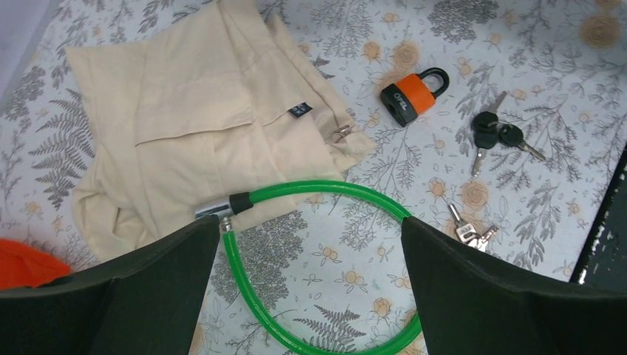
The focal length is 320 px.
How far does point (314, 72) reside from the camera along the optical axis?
350mm

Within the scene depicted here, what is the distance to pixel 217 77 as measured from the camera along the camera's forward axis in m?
0.329

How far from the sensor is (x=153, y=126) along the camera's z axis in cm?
31.3

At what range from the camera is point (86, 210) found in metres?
0.322

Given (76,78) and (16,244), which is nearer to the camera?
(76,78)

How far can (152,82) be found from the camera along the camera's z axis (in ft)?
1.110

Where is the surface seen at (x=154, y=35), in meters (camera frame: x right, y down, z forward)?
(-0.207, -0.187, 0.405)

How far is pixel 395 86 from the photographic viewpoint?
0.336 meters

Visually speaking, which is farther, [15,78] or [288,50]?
[15,78]

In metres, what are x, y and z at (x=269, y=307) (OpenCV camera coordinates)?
(-0.050, 0.139, 0.348)

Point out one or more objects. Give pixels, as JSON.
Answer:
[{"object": "green cable", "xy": [325, 187]}]

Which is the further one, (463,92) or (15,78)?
(15,78)

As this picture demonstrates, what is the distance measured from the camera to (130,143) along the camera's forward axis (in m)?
0.312

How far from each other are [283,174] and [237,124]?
2.63 inches

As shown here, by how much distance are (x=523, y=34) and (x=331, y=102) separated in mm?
225

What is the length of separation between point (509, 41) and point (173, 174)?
386 millimetres

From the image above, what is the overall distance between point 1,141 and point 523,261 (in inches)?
25.58

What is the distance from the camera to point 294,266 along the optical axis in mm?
350
